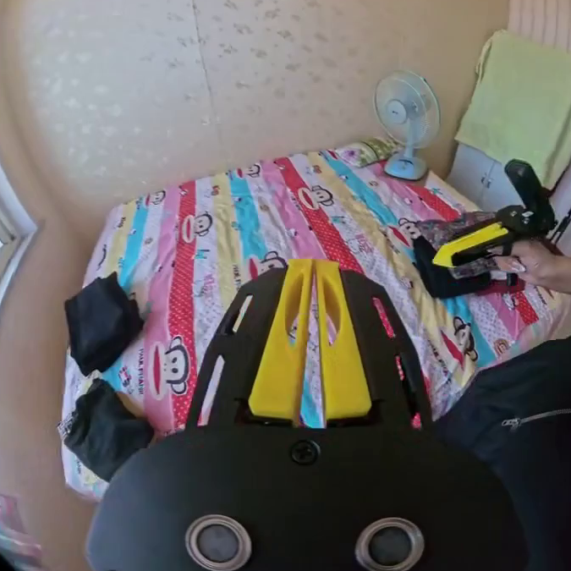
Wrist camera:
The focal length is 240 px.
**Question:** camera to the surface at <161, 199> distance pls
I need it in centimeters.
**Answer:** 195 centimeters or so.

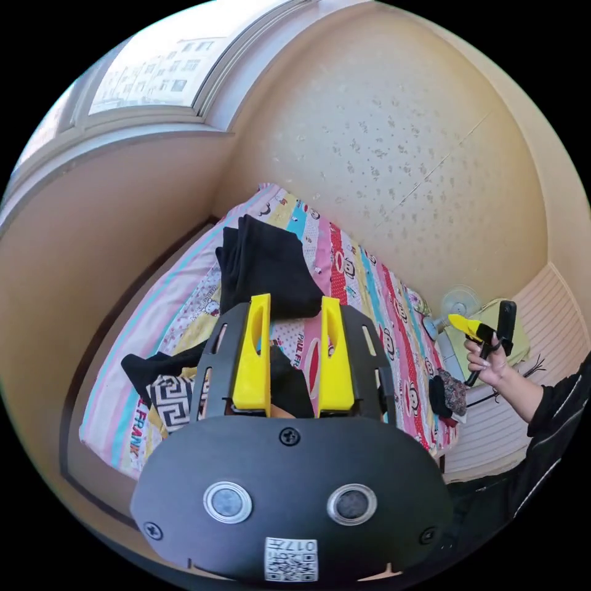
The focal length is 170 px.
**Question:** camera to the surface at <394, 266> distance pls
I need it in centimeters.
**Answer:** 229 centimeters or so.

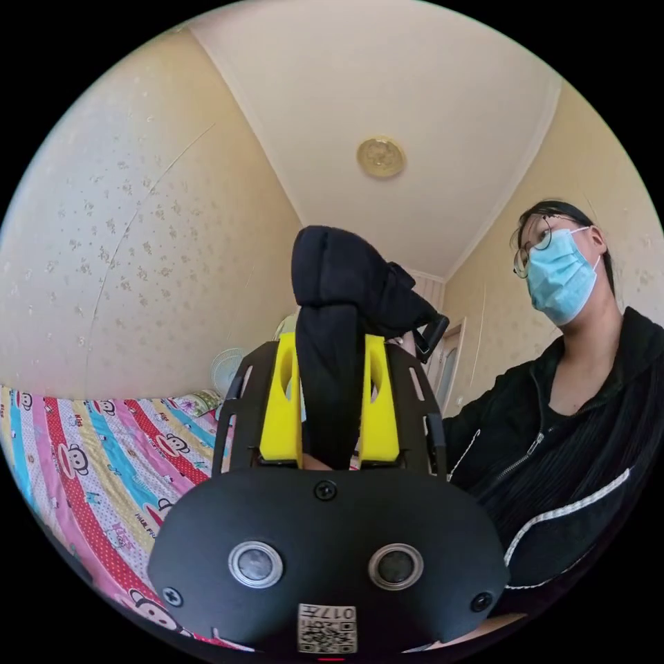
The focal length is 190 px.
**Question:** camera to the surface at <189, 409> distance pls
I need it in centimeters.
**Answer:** 171 centimeters or so.

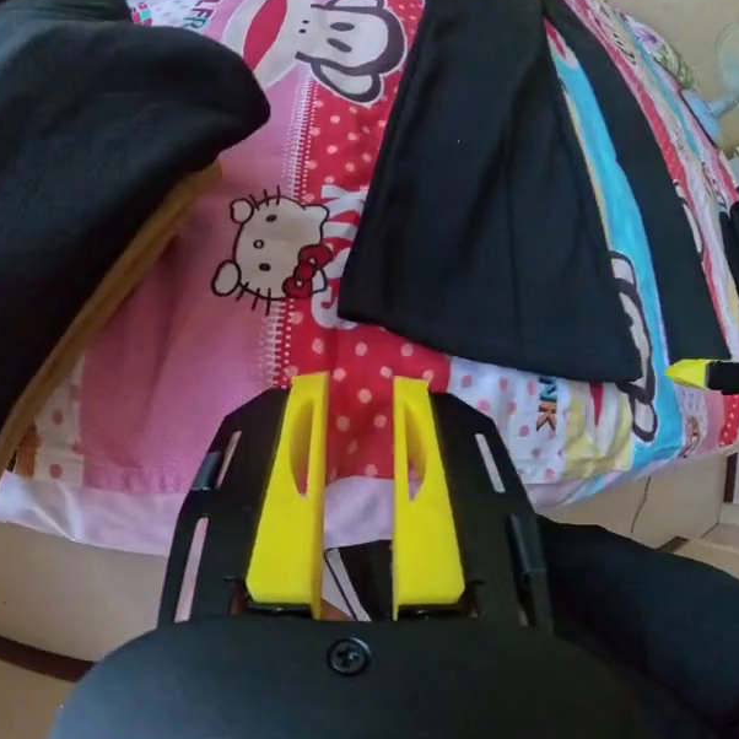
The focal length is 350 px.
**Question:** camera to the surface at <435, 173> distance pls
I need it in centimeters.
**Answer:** 29 centimeters or so.

